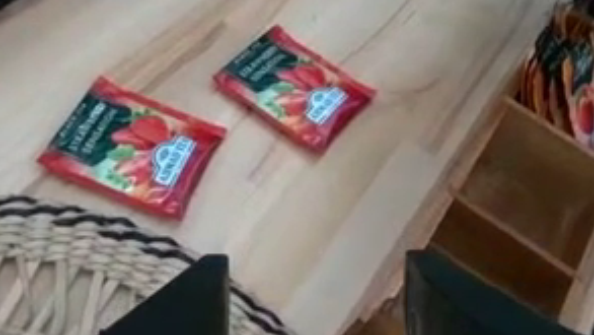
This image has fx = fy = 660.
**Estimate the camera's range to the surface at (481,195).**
Roughly 36.0 centimeters

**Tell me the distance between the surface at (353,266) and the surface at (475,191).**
Roughly 8.4 centimeters

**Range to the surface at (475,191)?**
Roughly 36.0 centimeters

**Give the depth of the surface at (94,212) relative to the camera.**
Roughly 30.6 centimeters

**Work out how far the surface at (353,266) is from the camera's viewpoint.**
Roughly 32.6 centimeters

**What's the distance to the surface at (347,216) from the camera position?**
Roughly 34.2 centimeters

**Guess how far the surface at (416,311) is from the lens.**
Roughly 9.9 centimeters

